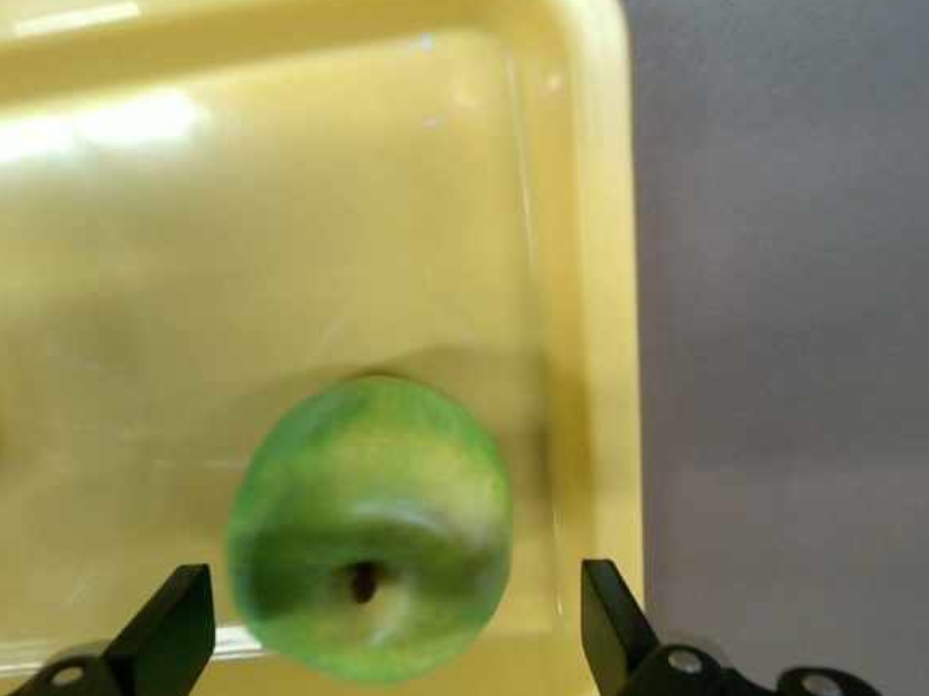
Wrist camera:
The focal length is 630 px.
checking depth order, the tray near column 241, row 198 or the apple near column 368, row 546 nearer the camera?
The apple.
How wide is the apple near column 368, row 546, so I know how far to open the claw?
2.9 inches.
